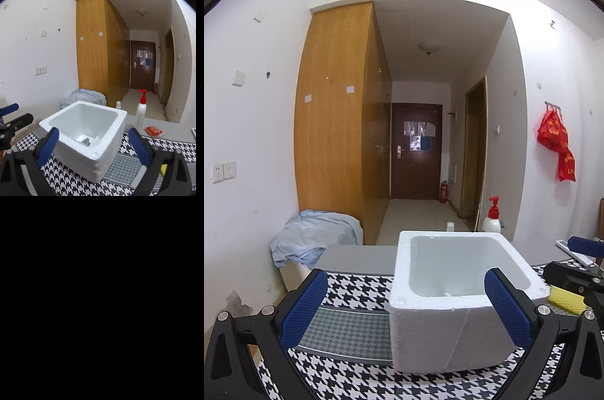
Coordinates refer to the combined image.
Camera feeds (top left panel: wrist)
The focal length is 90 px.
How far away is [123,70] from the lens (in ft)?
7.740

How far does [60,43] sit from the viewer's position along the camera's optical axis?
3.720 feet

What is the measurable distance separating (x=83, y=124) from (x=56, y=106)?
113.8 cm

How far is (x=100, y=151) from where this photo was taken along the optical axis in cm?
13.1

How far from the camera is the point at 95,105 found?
0.291 metres

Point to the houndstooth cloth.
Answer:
[69,181]

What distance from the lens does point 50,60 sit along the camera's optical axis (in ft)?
3.541

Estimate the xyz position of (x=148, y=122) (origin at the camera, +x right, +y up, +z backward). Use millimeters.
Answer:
(279, -130, -436)

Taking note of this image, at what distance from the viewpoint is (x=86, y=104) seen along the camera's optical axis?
30.3 centimetres

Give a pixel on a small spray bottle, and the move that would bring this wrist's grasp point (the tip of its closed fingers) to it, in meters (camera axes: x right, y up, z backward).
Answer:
(118, 105), offset (0.094, 0.013, -0.268)

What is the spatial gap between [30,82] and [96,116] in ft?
3.322

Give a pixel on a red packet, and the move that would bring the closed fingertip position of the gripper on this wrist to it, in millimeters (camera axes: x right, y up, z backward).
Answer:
(153, 130), offset (260, -100, -216)

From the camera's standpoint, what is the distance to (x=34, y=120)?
968 mm

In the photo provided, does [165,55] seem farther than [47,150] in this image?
Yes

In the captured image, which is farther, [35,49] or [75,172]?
[35,49]

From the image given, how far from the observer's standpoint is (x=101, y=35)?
1.193 metres

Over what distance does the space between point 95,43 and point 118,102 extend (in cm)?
125.5

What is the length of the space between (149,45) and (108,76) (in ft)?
9.349

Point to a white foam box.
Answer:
(93, 150)

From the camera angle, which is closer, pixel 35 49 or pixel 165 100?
pixel 35 49

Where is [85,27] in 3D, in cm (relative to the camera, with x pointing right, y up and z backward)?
(-19.9, 121.6, -124.1)
